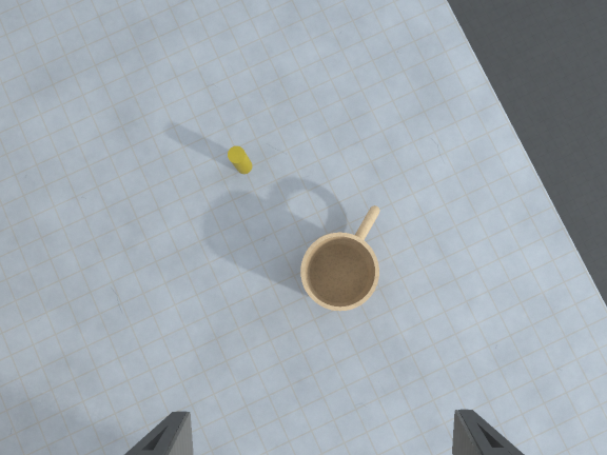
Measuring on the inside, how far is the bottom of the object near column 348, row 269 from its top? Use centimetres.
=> 5.5 cm
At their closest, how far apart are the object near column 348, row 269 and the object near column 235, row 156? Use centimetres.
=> 10.7 cm
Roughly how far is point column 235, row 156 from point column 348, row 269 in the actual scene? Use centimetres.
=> 15.8 cm
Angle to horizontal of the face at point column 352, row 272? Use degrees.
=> 0 deg
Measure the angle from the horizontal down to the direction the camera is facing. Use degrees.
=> 81 deg
